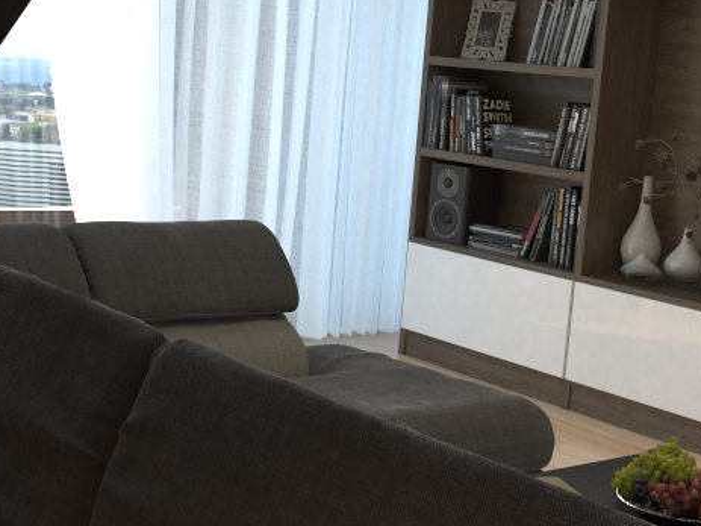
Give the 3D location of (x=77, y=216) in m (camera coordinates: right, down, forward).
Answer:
(-1.00, -0.17, 5.03)

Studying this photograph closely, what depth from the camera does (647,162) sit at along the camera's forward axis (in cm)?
522

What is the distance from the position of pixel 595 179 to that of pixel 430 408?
1954mm

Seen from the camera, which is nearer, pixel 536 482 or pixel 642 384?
pixel 536 482

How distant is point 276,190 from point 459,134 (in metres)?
0.82

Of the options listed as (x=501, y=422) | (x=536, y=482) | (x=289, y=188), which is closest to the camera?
(x=536, y=482)

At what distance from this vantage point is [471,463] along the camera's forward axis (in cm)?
93

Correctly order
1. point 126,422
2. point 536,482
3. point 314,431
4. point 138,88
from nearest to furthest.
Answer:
point 536,482 < point 314,431 < point 126,422 < point 138,88

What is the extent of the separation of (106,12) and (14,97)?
0.63 meters

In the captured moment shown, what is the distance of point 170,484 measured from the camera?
1.16 metres

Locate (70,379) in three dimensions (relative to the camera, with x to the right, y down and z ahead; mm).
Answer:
(-273, 114, 1340)

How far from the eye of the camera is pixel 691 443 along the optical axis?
4707 millimetres

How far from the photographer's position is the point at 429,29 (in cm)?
575

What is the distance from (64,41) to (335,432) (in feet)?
14.0

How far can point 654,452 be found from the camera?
116 inches

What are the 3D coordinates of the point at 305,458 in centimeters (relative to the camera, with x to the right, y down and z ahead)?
(-3, 15, 105)

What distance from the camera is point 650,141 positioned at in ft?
17.1

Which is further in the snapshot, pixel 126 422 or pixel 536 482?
pixel 126 422

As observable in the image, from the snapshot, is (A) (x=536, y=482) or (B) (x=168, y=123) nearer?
(A) (x=536, y=482)

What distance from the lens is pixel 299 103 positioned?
228 inches

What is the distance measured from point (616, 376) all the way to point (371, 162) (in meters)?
1.72

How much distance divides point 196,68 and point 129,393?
4.41 m

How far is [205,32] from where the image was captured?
5514 millimetres
